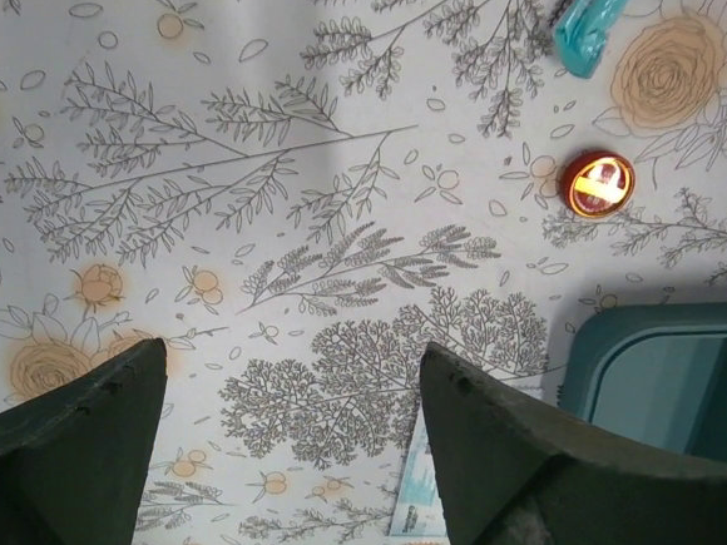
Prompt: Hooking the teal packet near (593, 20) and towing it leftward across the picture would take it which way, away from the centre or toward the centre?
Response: toward the centre

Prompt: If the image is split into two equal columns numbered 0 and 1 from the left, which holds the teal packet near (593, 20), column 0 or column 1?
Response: column 1

